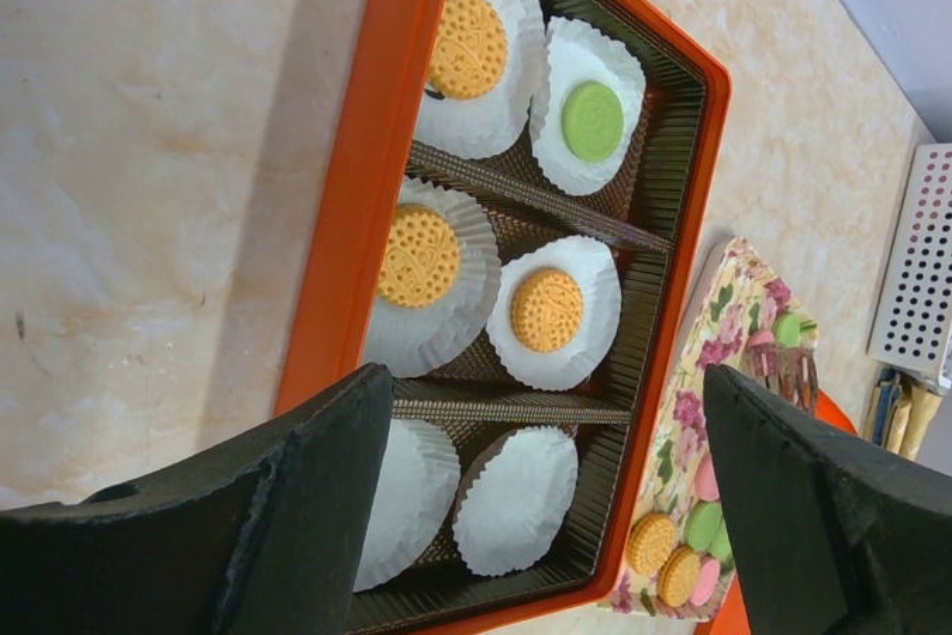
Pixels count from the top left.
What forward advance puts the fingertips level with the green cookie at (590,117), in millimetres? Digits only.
224
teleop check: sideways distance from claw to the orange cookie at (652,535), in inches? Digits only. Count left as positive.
-3.2
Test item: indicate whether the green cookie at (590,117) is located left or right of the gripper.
right
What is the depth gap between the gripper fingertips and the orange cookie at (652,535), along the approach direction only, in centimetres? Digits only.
7.8
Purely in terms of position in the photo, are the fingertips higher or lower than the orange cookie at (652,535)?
higher
